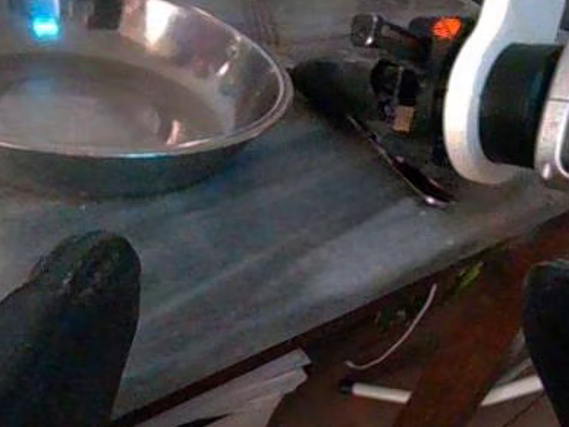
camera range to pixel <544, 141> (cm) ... 20.1
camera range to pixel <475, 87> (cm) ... 21.9
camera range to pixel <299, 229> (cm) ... 21.7
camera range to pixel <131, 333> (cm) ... 10.0
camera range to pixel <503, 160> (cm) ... 22.7
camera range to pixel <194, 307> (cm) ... 17.3
